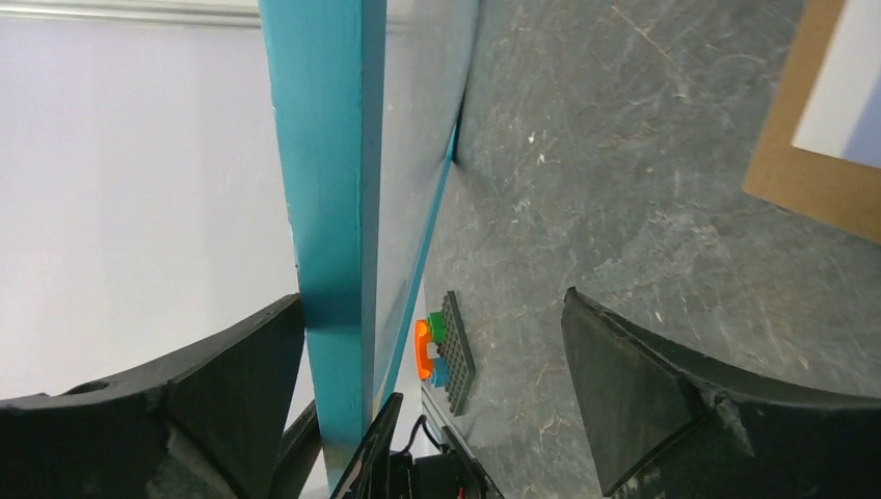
Question: Measured only along the gripper's pointing direction, how far away from the fingertips is the brown cardboard board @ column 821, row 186?
Answer: about 2.5 centimeters

Question: Lateral offset, tool tip to the brown cardboard board?
Answer: 12.4 centimeters to the right

